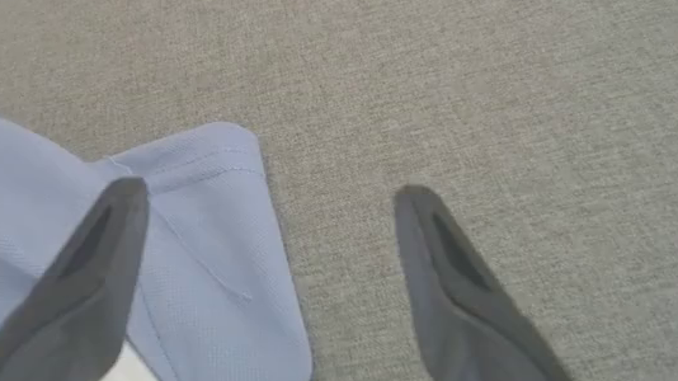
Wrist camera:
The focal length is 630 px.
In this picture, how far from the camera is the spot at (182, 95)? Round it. 24 cm
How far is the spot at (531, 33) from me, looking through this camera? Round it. 23 cm
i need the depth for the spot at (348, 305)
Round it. 18 cm
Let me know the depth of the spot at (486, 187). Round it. 20 cm
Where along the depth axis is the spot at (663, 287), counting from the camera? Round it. 18 cm
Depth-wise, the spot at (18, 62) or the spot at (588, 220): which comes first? the spot at (588, 220)
